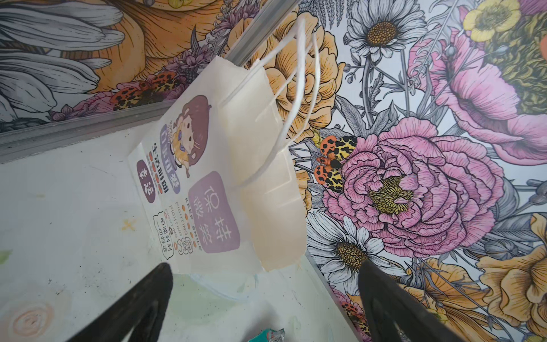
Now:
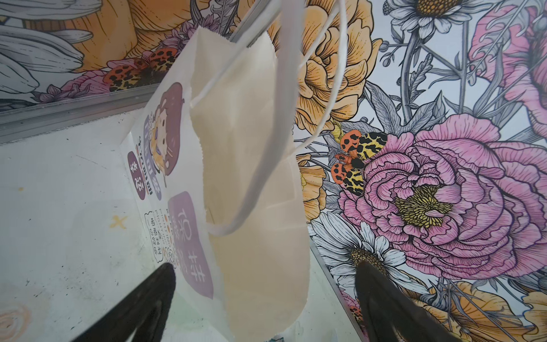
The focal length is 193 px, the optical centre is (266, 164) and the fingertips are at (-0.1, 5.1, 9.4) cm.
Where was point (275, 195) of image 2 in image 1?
[273, 181]
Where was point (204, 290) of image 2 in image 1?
[230, 245]
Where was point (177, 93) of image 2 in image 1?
[201, 102]
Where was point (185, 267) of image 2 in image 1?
[208, 237]
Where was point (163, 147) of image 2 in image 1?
[189, 143]
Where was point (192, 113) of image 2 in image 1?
[219, 114]
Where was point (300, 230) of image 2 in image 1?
[298, 204]
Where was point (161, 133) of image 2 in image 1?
[186, 134]
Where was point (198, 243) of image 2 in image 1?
[226, 207]
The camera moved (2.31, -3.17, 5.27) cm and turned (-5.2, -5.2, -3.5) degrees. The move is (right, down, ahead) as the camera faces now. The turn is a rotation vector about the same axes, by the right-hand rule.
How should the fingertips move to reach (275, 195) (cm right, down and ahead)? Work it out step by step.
Match in image 1: (273, 181)
Lens distortion: small
Corrected for the turn = (273, 181) rotated by (5.2, 5.2, 3.5) degrees = (290, 164)
Shift in y = 164 - 195 = -31 px
Pixels from centre = 164 - 164 = 0 px
Depth = (focal length * move down - pixels from centre * move ahead) / shift = (193 * (-3.17) - 0 * 5.27) / (-31) = (-611.81 - 0) / (-31) = -611.81 / (-31) = 19.7 cm
Right of the camera ≈ 0.9 cm
Down from the camera ≈ 2.9 cm
From the fingertips = (right, down, depth) - fingertips = (0.9, 2.9, 19.7) - (-0.1, 5.1, 9.4) = (1.0, -2.2, 10.3) cm
Between the fingers? no
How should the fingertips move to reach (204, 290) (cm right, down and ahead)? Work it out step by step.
Match in image 1: (230, 245)
Lens distortion: small
Corrected for the turn = (230, 245) rotated by (5.2, 5.2, 3.5) degrees = (245, 222)
Shift in y = 222 - 290 = -68 px
Pixels from centre = 222 - 164 = 58 px
Depth = (focal length * move down - pixels from centre * move ahead) / shift = (193 * (-3.17) - 58 * 5.27) / (-68) = (-611.81 - 305.66) / (-68) = -917.47 / (-68) = 13.5 cm
Right of the camera ≈ -4.3 cm
Down from the camera ≈ 8.2 cm
From the fingertips = (right, down, depth) - fingertips = (-4.3, 8.2, 13.5) - (-0.1, 5.1, 9.4) = (-4.2, 3.1, 4.1) cm
Between the fingers? no
